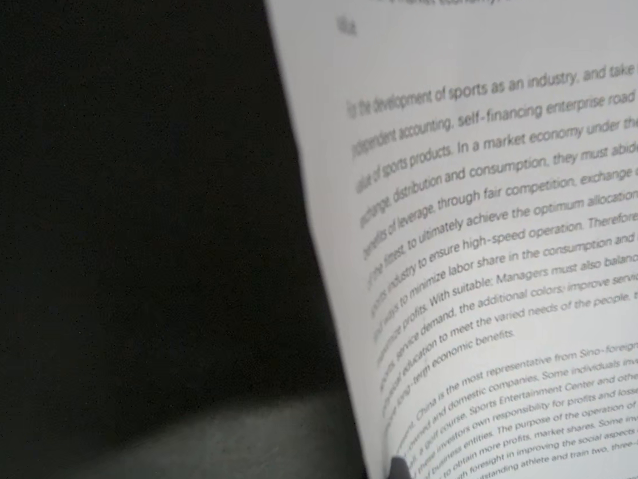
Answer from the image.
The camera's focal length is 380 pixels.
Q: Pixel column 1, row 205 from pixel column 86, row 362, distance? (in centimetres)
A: 3.2 centimetres
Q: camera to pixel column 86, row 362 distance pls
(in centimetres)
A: 9.0 centimetres
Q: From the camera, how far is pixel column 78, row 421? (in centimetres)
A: 9.3 centimetres
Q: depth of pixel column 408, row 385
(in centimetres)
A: 10.5 centimetres
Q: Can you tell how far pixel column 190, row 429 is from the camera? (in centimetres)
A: 10.0 centimetres
